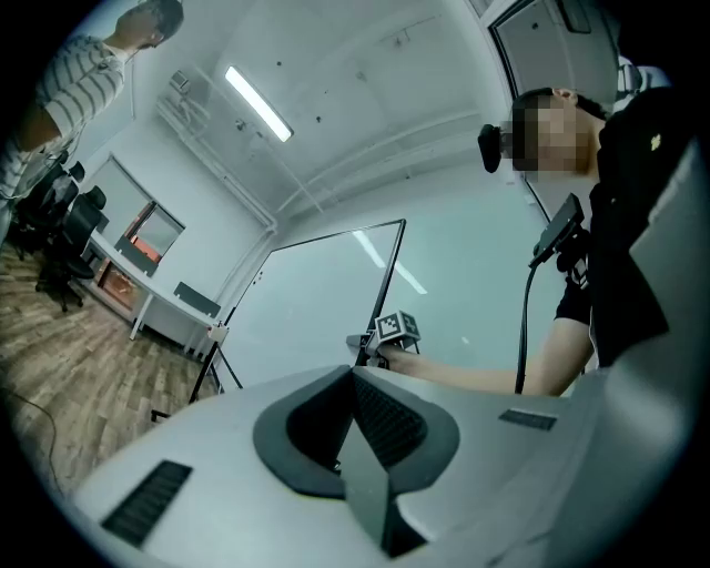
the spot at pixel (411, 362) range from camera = 32.4 cm
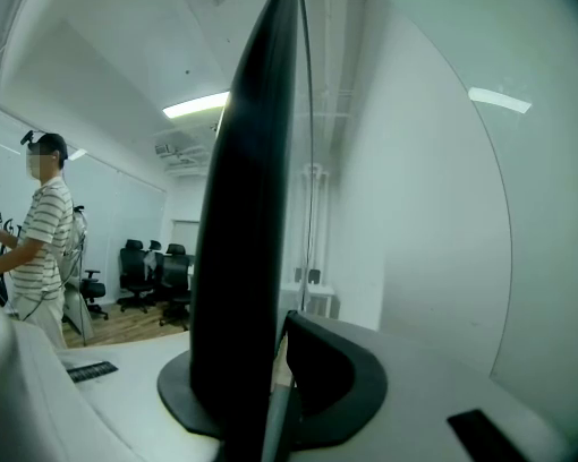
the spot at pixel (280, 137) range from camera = 6.9 cm
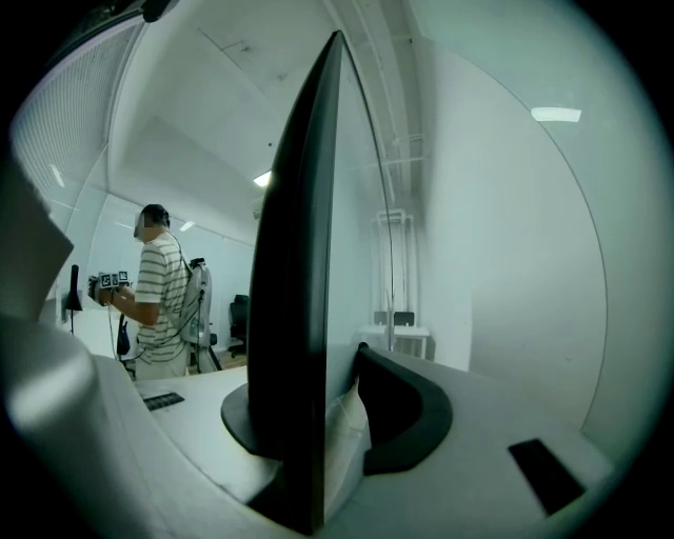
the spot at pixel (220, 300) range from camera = 274.1 cm
